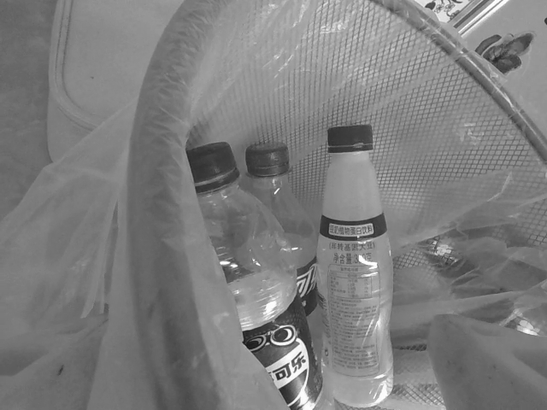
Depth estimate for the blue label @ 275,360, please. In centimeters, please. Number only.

18.6

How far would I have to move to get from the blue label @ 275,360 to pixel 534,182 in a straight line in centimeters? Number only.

19.8

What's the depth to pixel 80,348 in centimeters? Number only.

7.7

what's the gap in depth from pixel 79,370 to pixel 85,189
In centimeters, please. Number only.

22.2

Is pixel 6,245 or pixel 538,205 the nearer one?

pixel 538,205

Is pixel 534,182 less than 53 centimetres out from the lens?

yes

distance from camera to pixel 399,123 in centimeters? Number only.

22.1

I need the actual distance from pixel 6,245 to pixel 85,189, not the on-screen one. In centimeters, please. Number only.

7.3

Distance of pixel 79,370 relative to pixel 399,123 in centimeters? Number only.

21.3

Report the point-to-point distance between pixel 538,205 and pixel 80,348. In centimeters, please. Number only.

26.5

